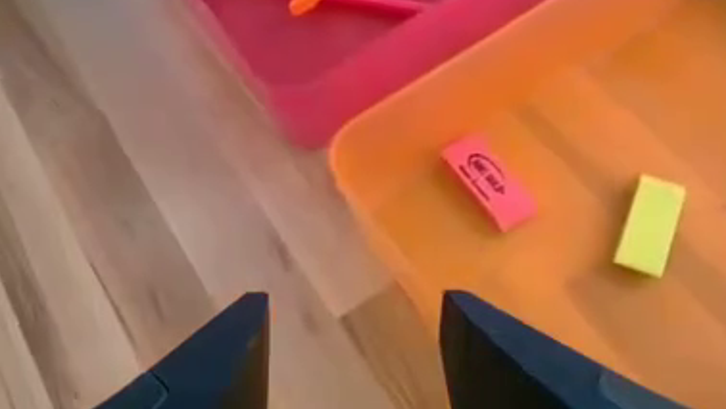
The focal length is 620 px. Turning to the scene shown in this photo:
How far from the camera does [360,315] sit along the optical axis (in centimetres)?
28.7

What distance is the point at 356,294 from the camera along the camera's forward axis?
0.291 meters

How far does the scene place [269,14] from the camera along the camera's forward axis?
1.191 feet

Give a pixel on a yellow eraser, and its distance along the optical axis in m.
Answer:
[652, 225], 0.289 m

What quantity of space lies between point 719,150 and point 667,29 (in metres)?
0.074

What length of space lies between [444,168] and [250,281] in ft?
0.363

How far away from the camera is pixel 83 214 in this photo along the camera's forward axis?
0.314 metres

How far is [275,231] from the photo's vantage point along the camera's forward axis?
306 mm

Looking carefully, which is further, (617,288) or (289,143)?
(289,143)

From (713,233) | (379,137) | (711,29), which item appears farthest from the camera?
(711,29)

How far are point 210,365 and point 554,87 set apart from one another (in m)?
0.293

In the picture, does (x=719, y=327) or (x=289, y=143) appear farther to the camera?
(x=289, y=143)

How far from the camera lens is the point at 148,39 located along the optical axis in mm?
361

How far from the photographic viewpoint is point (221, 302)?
0.291m

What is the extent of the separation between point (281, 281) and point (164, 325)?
0.060 meters

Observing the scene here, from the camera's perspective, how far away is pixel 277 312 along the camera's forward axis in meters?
0.289

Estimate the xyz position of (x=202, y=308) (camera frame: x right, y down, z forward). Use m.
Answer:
(-0.077, 0.050, 0.291)

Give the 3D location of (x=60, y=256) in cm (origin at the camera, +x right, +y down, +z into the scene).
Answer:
(-15.5, 2.7, 30.4)

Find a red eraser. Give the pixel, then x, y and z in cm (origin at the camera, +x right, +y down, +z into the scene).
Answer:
(488,181), at (5.9, -1.1, 30.2)
